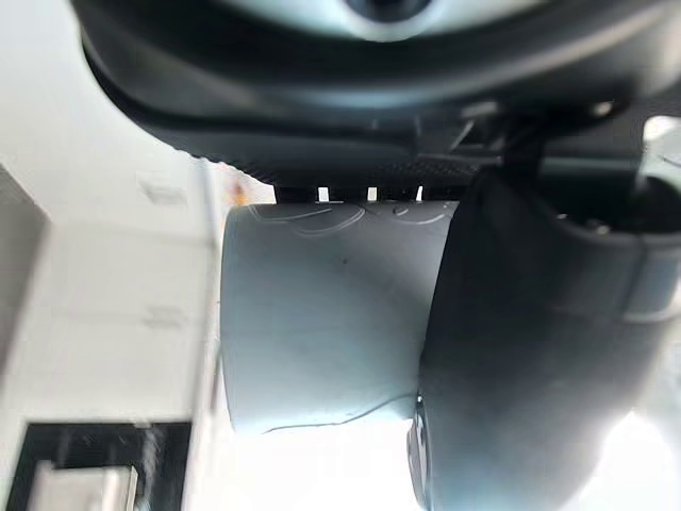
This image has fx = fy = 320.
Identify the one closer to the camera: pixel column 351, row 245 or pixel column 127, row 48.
Pixel column 127, row 48.

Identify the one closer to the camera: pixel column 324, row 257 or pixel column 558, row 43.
Pixel column 558, row 43.

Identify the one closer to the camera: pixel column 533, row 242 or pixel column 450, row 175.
Pixel column 533, row 242.

